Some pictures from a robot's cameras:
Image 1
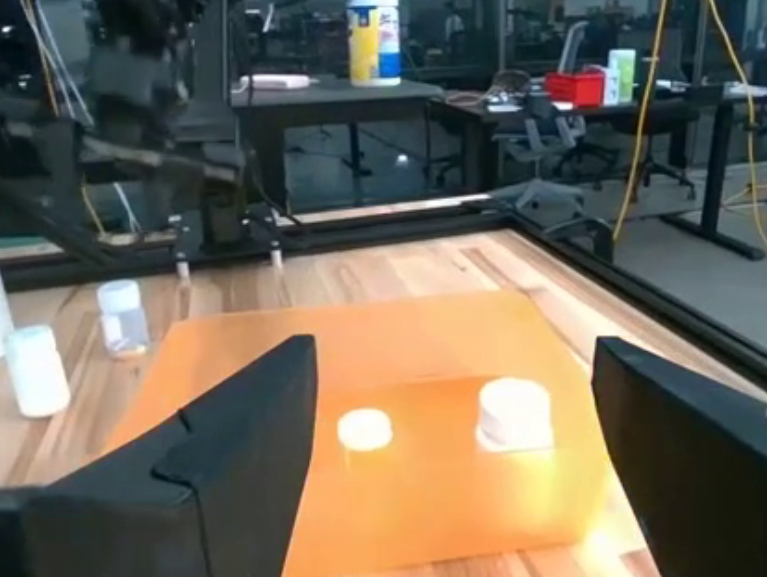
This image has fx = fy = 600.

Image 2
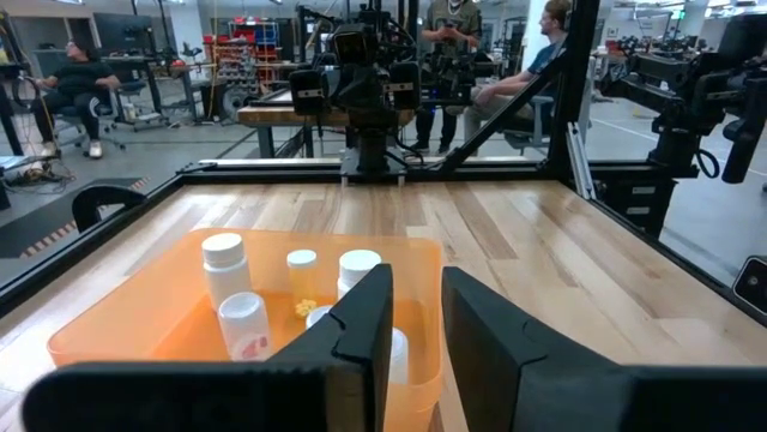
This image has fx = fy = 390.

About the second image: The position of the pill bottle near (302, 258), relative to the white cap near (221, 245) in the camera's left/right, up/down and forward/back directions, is 3.0 inches right, 0.5 inches down and 0.2 inches back.
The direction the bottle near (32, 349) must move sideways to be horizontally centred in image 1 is right.
